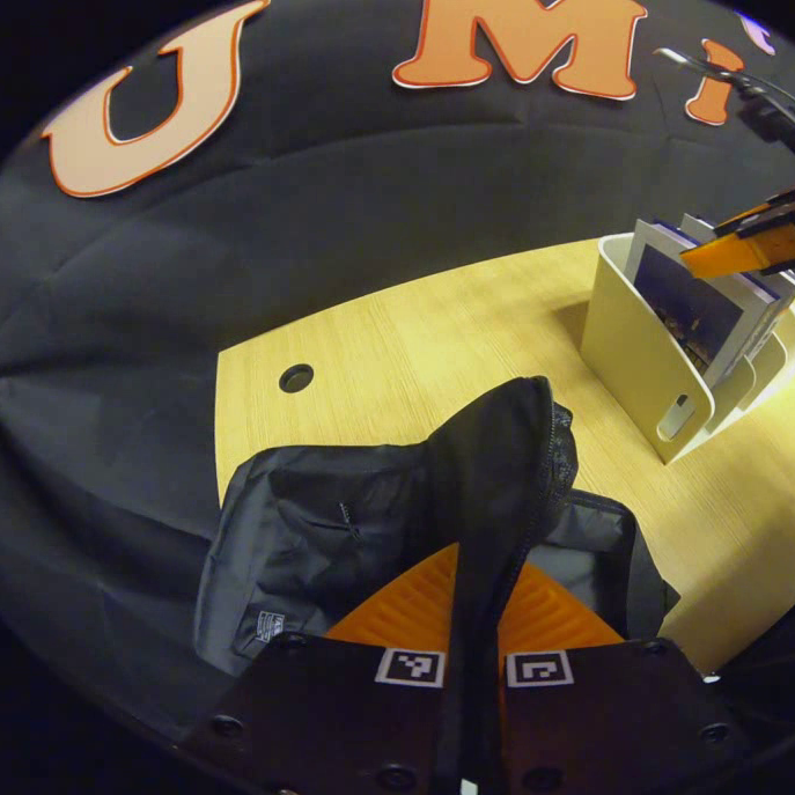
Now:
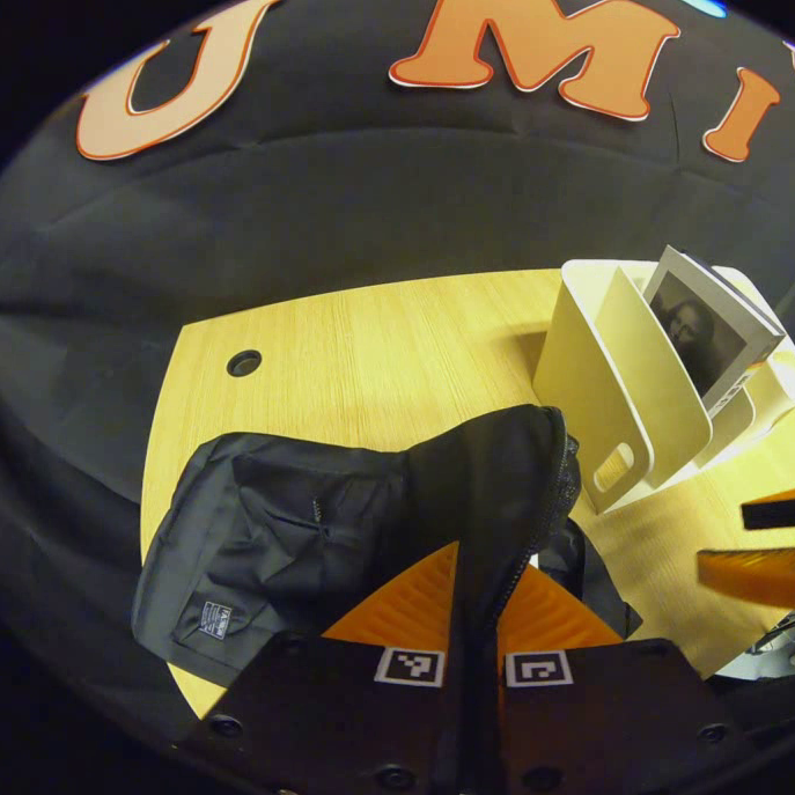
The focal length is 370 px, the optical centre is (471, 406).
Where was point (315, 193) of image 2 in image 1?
[336, 202]
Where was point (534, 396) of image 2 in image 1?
[579, 364]
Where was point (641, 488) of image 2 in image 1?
[701, 434]
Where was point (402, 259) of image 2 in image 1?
[428, 255]
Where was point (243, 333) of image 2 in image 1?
[286, 350]
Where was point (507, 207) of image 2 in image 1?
[520, 192]
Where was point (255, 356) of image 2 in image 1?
[305, 370]
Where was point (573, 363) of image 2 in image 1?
[618, 327]
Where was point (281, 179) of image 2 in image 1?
[301, 192]
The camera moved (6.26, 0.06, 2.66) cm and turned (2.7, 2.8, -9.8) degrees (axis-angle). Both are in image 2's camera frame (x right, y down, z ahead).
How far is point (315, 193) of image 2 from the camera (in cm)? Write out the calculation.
In image 1: (336, 202)
Lens distortion: too large to triangulate
Depth by eye ≈ 39.6 cm
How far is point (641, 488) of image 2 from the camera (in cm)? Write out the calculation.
In image 1: (701, 434)
Lens distortion: too large to triangulate
Depth by eye ≈ 42.0 cm
